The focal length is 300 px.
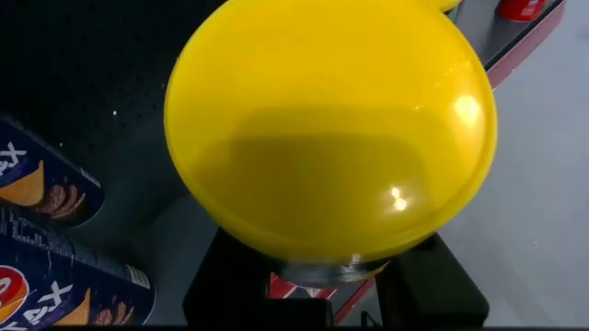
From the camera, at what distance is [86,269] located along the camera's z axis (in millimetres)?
218

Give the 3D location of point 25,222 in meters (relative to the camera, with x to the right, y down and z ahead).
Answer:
(-0.166, 0.034, 0.186)

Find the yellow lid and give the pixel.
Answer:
(332, 129)

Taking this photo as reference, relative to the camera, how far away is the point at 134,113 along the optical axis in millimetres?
433

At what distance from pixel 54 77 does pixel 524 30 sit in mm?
699

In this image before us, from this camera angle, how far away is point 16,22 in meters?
0.30

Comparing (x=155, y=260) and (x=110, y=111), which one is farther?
(x=110, y=111)

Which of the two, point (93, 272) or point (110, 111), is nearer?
point (93, 272)

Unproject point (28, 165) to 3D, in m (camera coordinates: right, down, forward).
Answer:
(-0.253, -0.002, 0.285)

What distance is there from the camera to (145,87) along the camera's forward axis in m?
0.42

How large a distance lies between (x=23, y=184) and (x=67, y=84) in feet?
0.45

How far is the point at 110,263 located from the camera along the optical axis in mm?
250

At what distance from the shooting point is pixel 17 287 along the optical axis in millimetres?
173

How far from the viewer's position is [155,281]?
0.32m

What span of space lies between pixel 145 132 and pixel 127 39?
132 mm

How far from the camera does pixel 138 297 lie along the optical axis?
28.2 cm

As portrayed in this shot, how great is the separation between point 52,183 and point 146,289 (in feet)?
0.48
